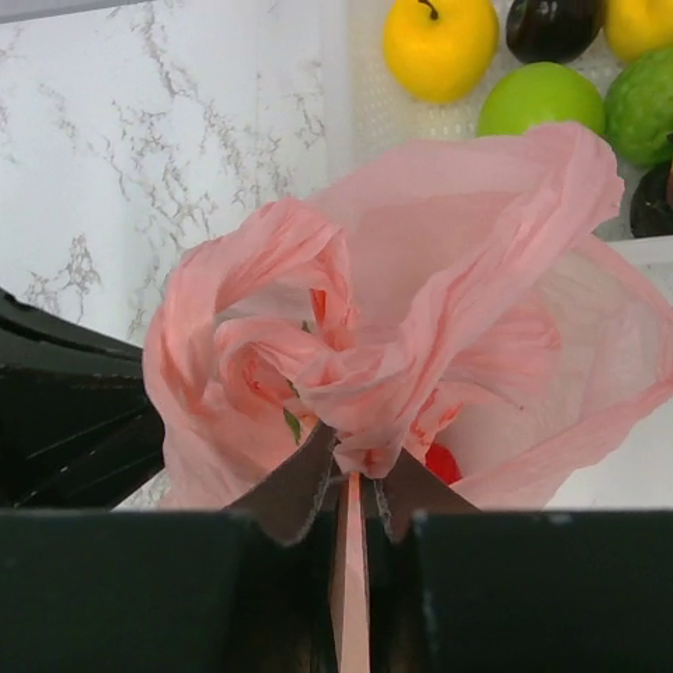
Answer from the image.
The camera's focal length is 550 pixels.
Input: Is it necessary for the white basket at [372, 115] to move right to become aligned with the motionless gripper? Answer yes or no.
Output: No
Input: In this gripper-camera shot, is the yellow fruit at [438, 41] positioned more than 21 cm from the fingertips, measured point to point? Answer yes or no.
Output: Yes
